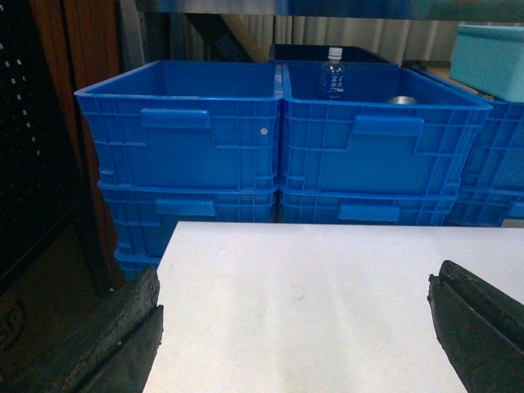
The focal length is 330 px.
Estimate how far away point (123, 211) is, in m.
0.592
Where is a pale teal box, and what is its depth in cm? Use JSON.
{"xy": [488, 55], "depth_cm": 56.1}
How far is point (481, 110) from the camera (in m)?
0.496
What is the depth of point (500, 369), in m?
0.072
